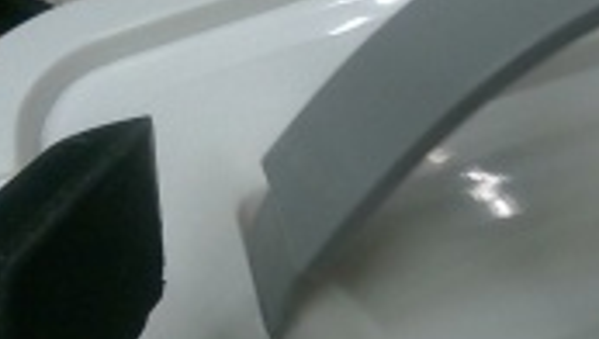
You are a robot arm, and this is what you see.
What depth would a depth sensor at the camera report for the spot at pixel (147,268), in cm?
8.8 cm

Assess if the spot at pixel (313,67) is at a larger distance from the camera than the spot at pixel (60,299). True or false?
true

Is the spot at pixel (60,171) set back farther from the camera than the spot at pixel (126,67)? True or false?
false

How far does the camera sit from the spot at pixel (192,115), in cm?
16.7 cm

How far does the spot at pixel (226,50) lie from the point of view of this shot, in cm?
17.7 cm

